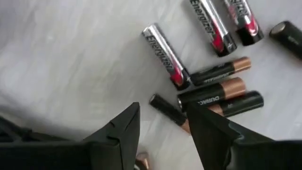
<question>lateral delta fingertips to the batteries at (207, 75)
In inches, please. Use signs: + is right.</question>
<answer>1.3</answer>
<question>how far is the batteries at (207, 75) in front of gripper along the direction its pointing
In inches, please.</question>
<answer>0.5</answer>
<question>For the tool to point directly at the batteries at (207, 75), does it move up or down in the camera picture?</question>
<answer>up</answer>
